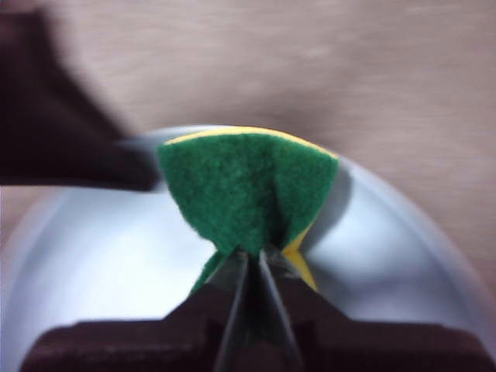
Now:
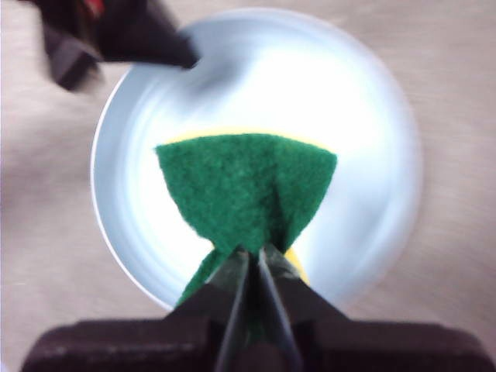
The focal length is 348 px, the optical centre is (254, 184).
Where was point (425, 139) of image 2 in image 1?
[433, 168]
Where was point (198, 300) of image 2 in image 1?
on the gripper
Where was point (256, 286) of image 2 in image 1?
on the gripper
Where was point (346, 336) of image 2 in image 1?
on the gripper
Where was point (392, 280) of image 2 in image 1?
hidden
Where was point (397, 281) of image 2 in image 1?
hidden
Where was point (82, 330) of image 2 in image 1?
on the gripper
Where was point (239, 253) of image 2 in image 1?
on the gripper
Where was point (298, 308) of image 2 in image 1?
on the gripper
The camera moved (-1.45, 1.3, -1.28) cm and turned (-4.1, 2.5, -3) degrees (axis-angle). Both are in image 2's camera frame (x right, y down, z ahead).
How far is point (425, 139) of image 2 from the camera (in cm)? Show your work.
In image 1: (433, 168)
Lens distortion: small
With the camera's turn undone = (433, 168) rotated by (4.1, -2.5, 3) degrees = (416, 152)
Shift in y = 152 - 139 = 13 px
Pixels from centre = 152 - 184 = -32 px
Depth = (focal length * move down - pixels from centre * move ahead) / shift = (348 * 1.3 - (-32) * (-1.28)) / 13 = (452.4 - 40.96) / 13 = 411.44 / 13 = 31.6 cm
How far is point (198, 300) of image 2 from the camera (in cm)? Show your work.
In image 1: it moves with the camera, so can't triangulate
Depth by eye ≈ 8.8 cm
